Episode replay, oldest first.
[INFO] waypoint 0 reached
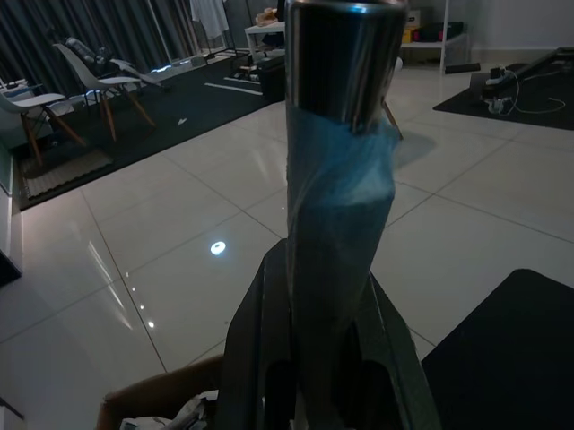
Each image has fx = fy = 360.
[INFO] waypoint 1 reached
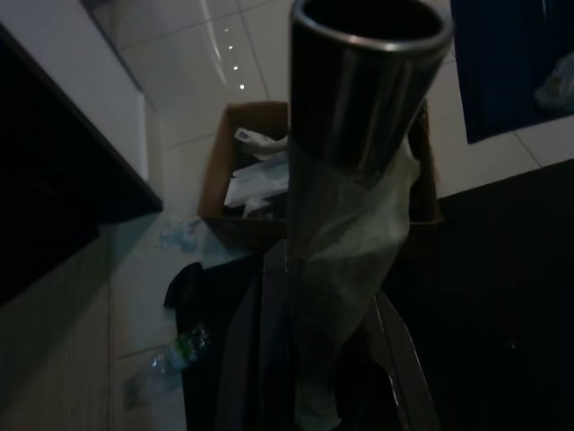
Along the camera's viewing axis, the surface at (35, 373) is 820 mm out.
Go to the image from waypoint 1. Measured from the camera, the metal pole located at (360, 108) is 52 mm away.
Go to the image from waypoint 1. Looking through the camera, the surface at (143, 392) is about 745 mm away.
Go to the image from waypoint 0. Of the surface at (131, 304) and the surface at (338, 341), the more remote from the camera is the surface at (131, 304).
